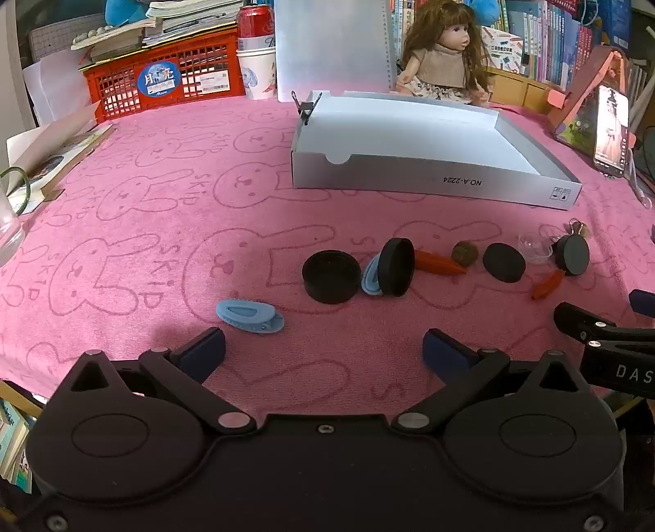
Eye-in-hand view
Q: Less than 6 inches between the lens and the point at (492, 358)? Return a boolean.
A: true
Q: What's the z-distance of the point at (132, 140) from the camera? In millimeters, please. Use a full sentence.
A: From where the picture was taken, the point at (132, 140) is about 388 millimeters away.
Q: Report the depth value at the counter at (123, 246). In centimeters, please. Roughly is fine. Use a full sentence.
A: In this image, the depth of the counter at (123, 246) is roughly 21 centimeters.
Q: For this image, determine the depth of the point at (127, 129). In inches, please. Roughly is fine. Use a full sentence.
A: The camera sees the point at (127, 129) at a depth of 17 inches.
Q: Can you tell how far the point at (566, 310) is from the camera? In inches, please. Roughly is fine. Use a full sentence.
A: The point at (566, 310) lies at roughly 6 inches from the camera.
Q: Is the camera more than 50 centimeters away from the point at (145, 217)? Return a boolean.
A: false
